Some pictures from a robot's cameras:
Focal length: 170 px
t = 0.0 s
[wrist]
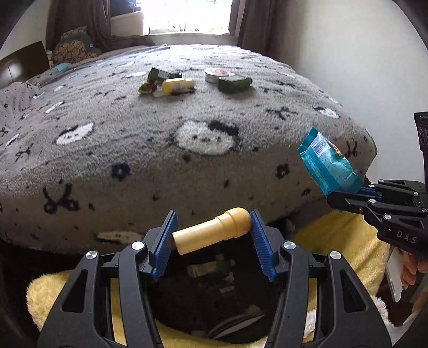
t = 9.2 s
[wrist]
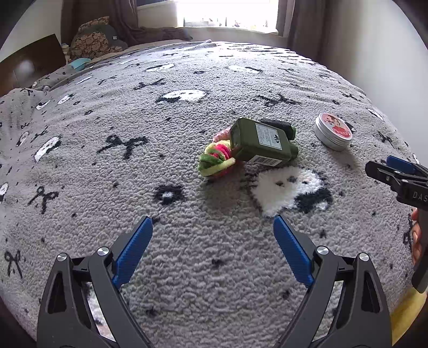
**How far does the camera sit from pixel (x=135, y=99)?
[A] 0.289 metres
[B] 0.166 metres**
A

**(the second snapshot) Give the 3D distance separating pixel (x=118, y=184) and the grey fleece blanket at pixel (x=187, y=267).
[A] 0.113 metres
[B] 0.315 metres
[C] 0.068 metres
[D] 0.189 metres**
A

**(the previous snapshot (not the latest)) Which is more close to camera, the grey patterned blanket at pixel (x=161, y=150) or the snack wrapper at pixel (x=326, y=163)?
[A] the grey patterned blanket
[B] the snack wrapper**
B

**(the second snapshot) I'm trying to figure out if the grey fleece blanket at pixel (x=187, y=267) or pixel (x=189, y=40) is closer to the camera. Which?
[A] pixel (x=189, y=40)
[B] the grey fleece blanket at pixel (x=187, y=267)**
B

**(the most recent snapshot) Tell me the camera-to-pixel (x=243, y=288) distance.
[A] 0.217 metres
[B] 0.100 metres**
B

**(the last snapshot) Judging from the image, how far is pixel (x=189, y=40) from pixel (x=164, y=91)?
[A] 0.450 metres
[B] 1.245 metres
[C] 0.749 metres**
B

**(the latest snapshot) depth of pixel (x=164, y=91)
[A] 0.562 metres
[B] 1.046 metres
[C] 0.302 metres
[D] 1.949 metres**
C

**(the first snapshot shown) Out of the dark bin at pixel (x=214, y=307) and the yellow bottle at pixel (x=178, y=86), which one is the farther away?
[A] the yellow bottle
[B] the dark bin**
B

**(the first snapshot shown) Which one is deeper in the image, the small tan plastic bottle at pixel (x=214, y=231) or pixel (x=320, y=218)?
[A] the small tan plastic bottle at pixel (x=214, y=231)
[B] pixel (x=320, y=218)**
B

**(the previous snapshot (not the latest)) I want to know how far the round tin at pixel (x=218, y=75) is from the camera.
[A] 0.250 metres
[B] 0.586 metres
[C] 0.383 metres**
C

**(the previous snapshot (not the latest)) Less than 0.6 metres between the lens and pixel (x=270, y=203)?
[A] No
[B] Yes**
B

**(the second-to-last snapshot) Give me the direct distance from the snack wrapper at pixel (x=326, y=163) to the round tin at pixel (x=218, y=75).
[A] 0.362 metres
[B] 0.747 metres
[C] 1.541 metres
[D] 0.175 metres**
A

